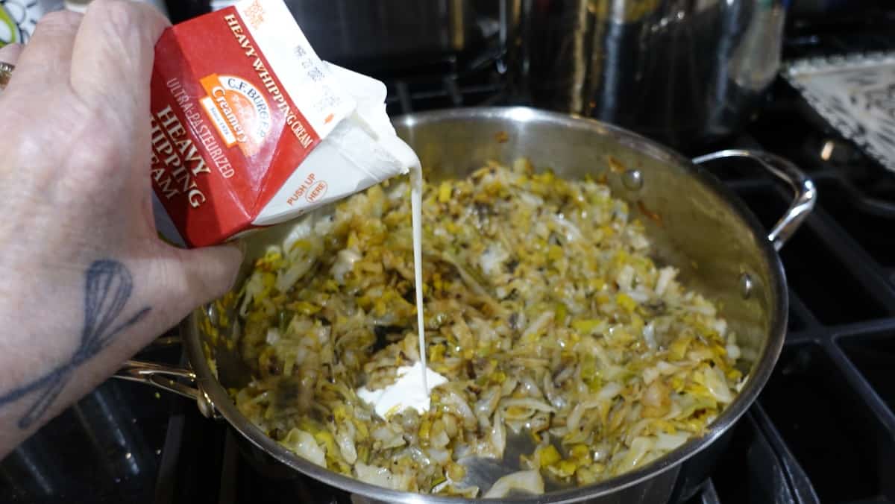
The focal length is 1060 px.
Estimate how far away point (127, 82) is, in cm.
35.1
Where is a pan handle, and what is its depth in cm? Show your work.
Location: (786, 175)
Edge pixels: (734, 148), (805, 218)
Apparent size = sqrt((805 - 734)^2 + (218 - 148)^2) = 100 px
True size ≈ 5.0 cm
Distance = focal length * true size / apparent size = 1060 * 5.0 / 100 = 53.0 cm
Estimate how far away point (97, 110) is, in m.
0.341
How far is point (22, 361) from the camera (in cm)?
33.9
